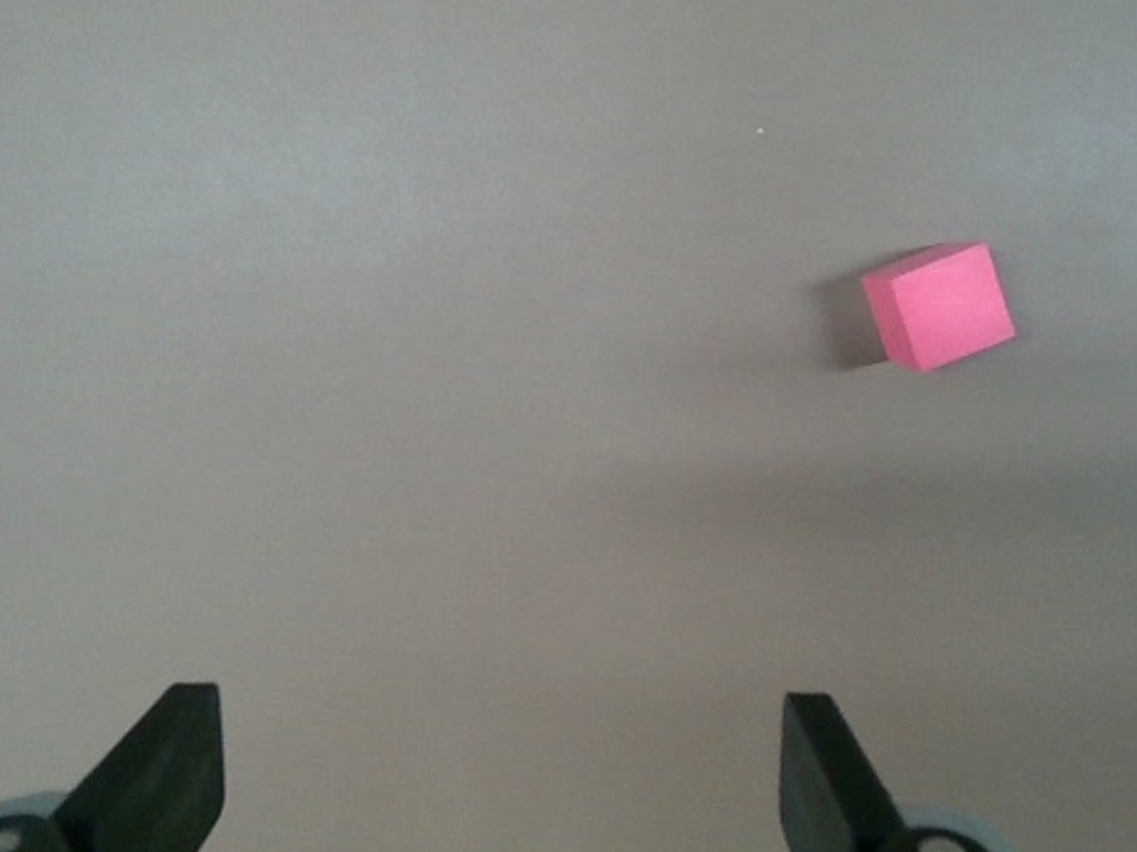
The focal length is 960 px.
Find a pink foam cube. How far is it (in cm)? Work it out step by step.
Pixel: (939, 308)
Opposite edges: (880, 326), (1001, 285)
Span in the image = √((1001 − 880)² + (326 − 285)²) = 128 px
Actual span ≈ 7.2 cm
Depth = focal length × actual span ÷ span in the image = 960 × 7.2 ÷ 128 = 54.0 cm
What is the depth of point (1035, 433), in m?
0.625
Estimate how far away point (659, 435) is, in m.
0.633
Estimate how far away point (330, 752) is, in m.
0.672
